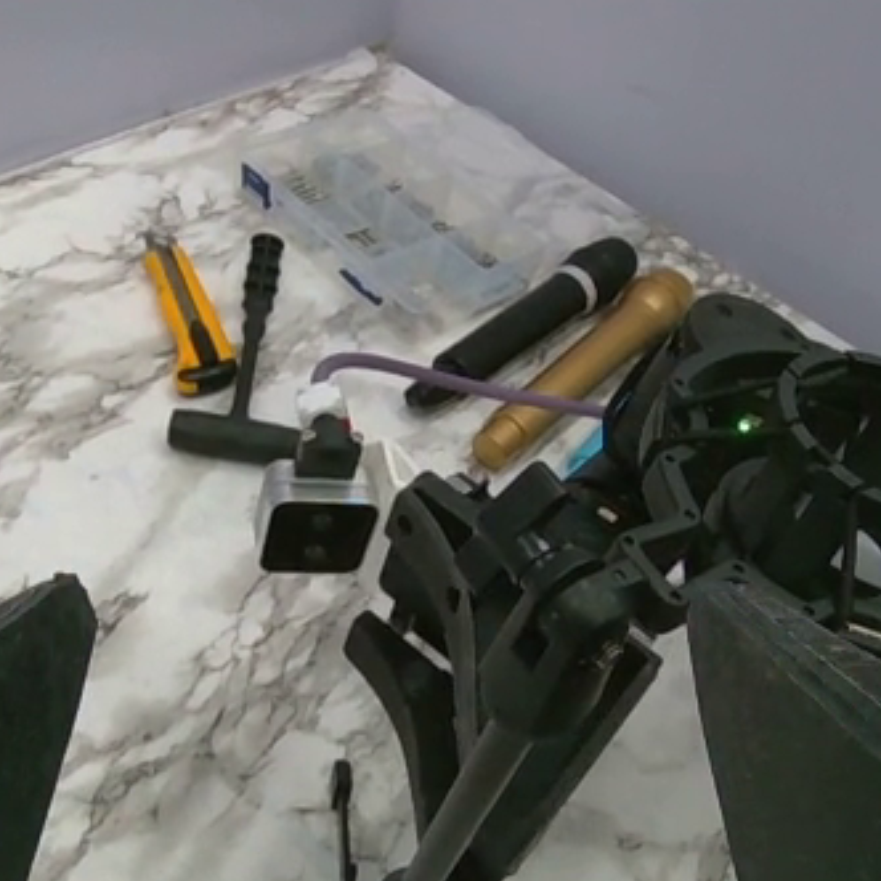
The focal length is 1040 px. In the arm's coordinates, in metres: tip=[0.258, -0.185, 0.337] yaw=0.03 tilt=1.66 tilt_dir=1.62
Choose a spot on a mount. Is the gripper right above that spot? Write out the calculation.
Mount: at (831, 471)
Going straight down, the gripper lands: below the picture
Offset right in the picture ≈ 0.090 m
Offset up in the picture ≈ 0.059 m
Picture right, in the arm's axes = (cos(yaw), sin(yaw)) = (cos(0.03), sin(0.03)) = (1.000, 0.030)
Picture up, in the arm's axes = (-sin(yaw), cos(yaw)) = (-0.030, 1.000)
Move = offset right · picture right + offset up · picture up = 0.090 · (1.000, 0.030) + 0.059 · (-0.030, 1.000) = (0.088, 0.062) m
Target = tip + move = (0.258, -0.185) + (0.088, 0.062) = (0.346, -0.123) m
Distance to move = √(0.088² + 0.062²) = 0.108 m
Lined up (within 0.02 m)? 0.108 ≥ 0.02, so no
